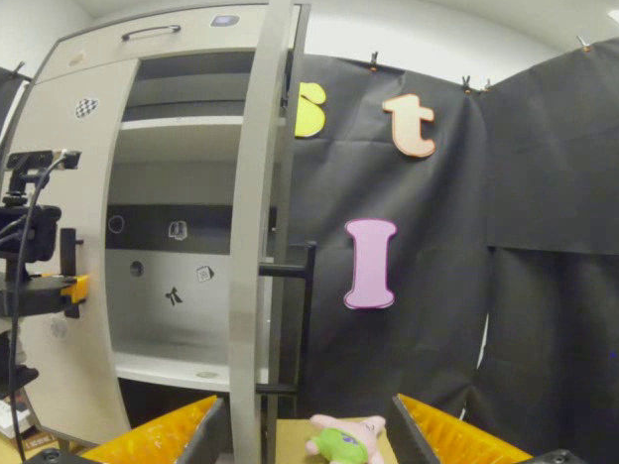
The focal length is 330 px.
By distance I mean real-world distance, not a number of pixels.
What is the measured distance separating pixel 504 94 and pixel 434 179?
20.39 inches

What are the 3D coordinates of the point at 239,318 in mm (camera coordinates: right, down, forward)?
(-42, 57, 178)

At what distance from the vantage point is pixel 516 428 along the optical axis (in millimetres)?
697

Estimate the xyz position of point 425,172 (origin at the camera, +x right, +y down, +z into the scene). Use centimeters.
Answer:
(39.9, -24.9, 104.5)

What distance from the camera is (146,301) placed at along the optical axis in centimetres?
73.5

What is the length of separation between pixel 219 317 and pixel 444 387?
0.903m

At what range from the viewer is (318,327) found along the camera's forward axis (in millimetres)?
1005

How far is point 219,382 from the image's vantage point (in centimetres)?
46.7

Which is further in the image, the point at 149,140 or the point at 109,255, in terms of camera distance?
the point at 109,255

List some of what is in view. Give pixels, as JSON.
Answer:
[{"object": "tall double-door shoe cabinet", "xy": [146, 46]}]

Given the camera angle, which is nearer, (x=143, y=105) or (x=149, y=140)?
(x=149, y=140)

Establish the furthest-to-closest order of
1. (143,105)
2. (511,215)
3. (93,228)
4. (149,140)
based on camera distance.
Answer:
(511,215) > (143,105) > (149,140) > (93,228)

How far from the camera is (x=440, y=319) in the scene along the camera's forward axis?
102.2cm

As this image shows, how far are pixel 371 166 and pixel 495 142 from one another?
504 millimetres

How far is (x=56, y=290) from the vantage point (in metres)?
0.289

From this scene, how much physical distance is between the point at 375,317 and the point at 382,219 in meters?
0.375

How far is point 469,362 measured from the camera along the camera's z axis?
39.36 inches

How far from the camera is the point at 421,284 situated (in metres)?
1.032
